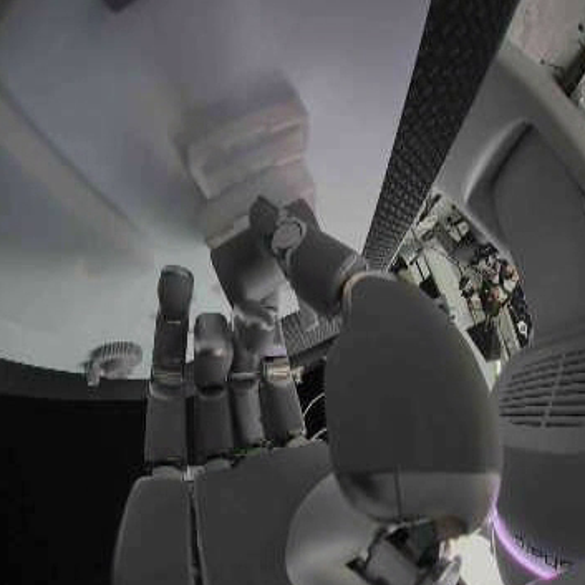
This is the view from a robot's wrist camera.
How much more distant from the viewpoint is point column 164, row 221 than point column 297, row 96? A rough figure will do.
3 centimetres
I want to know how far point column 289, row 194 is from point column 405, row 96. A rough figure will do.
9 centimetres
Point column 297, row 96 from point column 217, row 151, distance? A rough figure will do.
4 centimetres
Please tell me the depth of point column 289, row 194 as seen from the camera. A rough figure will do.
14 centimetres
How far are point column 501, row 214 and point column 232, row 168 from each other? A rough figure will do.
35 centimetres
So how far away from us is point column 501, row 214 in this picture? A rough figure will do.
22 centimetres
